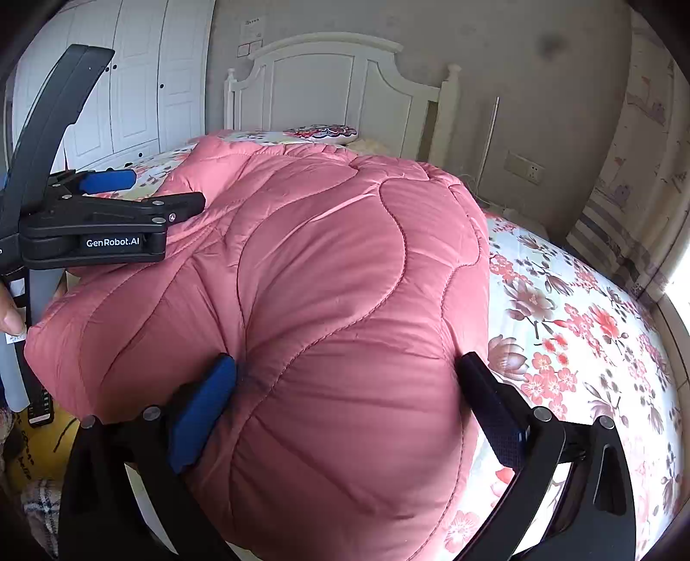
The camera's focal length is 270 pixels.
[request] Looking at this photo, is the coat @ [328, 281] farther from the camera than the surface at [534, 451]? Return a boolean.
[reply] true
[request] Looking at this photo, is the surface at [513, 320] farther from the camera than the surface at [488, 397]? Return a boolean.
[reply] true
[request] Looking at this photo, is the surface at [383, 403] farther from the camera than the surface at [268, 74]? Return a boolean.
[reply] false
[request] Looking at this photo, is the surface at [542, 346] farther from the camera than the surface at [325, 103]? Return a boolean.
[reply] false
